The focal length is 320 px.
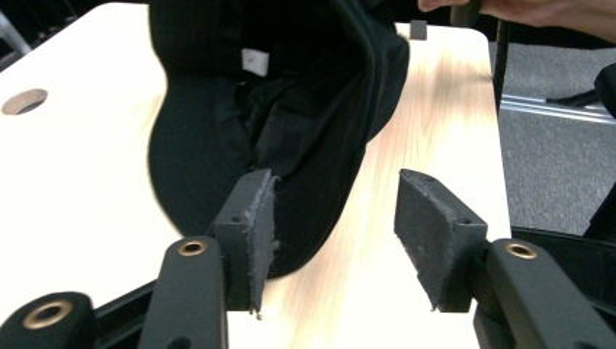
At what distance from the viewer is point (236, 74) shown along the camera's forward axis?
288mm

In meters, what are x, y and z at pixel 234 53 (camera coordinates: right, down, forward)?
(-0.063, -0.105, 0.271)

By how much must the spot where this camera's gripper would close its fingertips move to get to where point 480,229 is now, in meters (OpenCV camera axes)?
(0.031, 0.005, -0.039)

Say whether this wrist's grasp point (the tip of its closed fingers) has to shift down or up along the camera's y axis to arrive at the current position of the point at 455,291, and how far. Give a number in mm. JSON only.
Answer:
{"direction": "down", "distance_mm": 22}

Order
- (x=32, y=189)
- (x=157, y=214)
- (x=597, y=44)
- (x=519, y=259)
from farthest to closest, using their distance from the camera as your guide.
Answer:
(x=597, y=44), (x=32, y=189), (x=157, y=214), (x=519, y=259)

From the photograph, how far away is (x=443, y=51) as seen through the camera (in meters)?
0.38

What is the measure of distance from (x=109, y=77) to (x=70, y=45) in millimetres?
123

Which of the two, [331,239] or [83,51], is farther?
[83,51]

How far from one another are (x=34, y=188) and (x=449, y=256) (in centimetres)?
35.2

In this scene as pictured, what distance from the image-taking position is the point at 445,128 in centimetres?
30.3

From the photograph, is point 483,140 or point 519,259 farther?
point 483,140

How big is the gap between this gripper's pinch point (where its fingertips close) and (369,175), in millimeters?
167

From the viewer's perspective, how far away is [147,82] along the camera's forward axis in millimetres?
376

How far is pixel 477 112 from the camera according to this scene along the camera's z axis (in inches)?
12.41

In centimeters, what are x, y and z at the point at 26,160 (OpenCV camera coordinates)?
(-27.6, -1.4, 30.6)

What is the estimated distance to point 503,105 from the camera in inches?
52.08

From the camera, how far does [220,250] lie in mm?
67

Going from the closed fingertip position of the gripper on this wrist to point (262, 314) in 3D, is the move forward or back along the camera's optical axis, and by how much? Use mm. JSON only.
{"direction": "forward", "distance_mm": 95}

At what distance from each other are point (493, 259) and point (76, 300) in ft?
0.27

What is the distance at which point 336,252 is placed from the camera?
9.15 inches

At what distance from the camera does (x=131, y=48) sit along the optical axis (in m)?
0.43

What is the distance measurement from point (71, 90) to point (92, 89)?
2.5 cm

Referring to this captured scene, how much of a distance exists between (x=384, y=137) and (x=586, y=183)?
1.17 meters

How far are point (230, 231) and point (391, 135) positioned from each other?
25.4cm

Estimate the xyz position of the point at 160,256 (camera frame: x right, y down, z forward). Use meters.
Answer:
(-0.112, 0.062, 0.238)

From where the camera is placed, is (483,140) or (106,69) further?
(106,69)

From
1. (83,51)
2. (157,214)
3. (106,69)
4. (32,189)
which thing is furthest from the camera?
(83,51)
